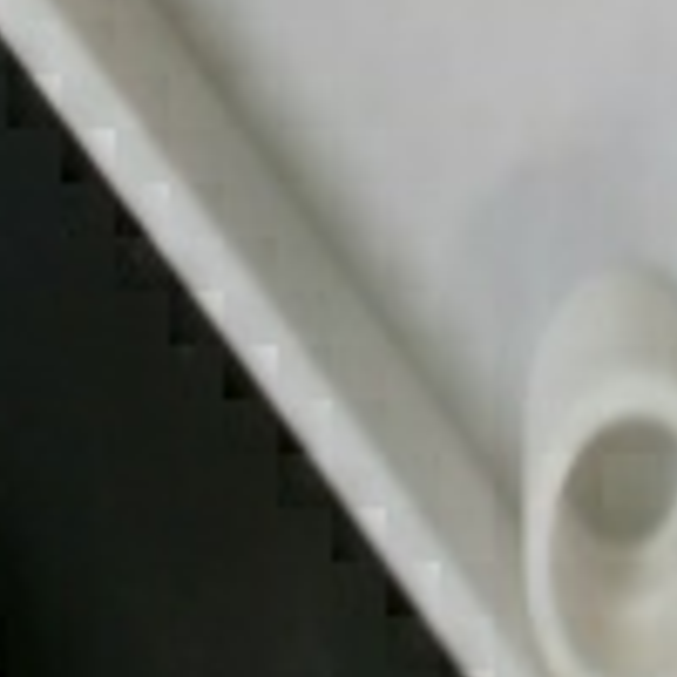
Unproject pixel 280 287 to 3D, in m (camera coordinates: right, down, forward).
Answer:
(-0.008, -0.004, 0.162)

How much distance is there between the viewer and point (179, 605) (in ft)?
0.665

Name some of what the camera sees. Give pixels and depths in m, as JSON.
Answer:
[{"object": "round socket", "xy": [639, 504], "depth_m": 0.180}, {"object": "tray", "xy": [484, 77], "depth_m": 0.173}]

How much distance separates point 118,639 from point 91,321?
3.5 centimetres

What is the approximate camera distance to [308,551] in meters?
0.197

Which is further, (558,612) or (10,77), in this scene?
(10,77)

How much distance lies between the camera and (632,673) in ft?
0.527

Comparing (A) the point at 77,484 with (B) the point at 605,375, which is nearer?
(B) the point at 605,375

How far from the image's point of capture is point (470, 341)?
0.597ft

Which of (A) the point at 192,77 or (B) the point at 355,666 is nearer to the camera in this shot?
(A) the point at 192,77

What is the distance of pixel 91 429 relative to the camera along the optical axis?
0.198 metres

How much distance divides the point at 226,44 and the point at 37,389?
0.050m

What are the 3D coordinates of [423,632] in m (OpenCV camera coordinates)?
(0.015, 0.030, 0.197)

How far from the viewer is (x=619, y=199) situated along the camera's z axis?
6.82 inches

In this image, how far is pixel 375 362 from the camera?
0.570 ft

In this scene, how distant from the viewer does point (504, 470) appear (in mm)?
185

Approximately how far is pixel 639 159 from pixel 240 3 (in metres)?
0.067

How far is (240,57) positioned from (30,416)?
5.4 cm
